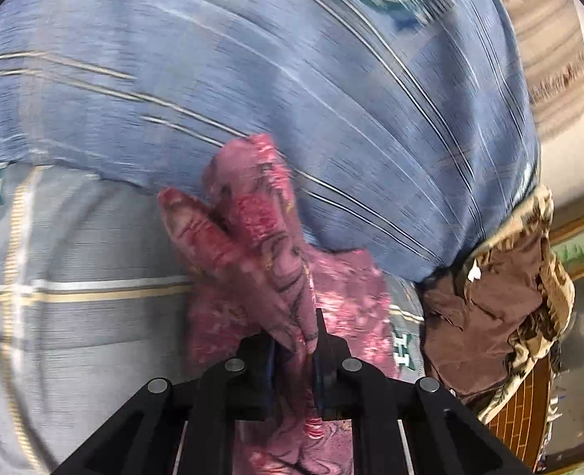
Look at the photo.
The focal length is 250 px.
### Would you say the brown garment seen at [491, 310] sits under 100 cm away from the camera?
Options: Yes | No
Yes

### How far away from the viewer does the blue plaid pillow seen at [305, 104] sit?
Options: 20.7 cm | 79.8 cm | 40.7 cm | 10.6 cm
20.7 cm

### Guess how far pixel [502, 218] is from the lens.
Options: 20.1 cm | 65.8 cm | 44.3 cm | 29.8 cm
44.3 cm

